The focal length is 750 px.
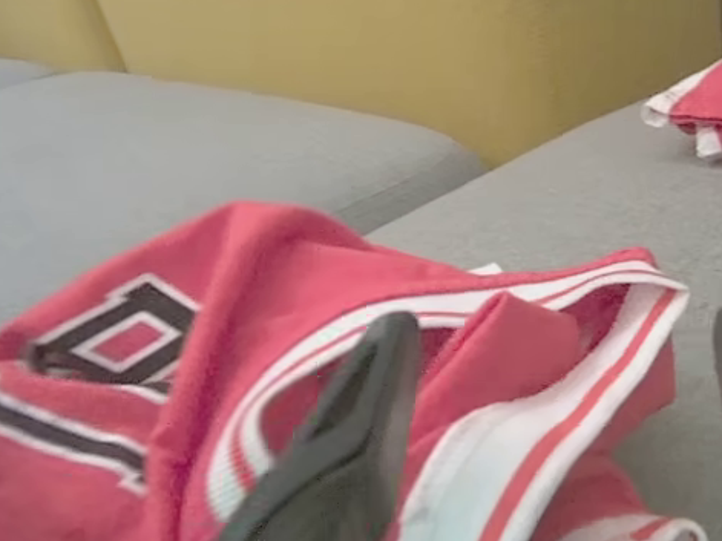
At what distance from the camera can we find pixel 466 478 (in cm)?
13.3

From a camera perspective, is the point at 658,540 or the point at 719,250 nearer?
the point at 658,540

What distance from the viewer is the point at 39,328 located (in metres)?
0.20

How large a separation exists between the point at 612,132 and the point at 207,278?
1.202 ft

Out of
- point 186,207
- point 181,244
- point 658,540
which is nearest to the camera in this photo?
point 658,540

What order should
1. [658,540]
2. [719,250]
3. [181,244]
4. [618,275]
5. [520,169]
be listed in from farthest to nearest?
1. [520,169]
2. [719,250]
3. [181,244]
4. [618,275]
5. [658,540]

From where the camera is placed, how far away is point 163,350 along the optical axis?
198 millimetres

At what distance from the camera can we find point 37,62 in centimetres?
193.1

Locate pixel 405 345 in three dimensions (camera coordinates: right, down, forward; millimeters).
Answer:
(6, 9, 97)

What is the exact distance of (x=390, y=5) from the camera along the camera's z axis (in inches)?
30.83

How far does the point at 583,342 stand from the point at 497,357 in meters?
0.03

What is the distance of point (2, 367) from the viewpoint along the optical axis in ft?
0.62

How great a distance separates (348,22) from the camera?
0.86m

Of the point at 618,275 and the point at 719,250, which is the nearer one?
the point at 618,275

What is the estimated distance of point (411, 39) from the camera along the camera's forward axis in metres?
0.78

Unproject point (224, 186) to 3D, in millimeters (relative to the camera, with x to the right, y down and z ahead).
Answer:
(-102, -66, 634)

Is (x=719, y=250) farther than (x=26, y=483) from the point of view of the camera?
Yes

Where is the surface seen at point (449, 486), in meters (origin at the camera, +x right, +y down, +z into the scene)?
(0.016, 0.038, 0.134)

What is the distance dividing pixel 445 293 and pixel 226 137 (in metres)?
0.62

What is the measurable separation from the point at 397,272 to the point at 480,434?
0.06 m

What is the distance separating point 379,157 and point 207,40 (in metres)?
0.63

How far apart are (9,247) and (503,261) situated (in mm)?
412

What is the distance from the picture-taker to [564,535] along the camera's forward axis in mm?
145
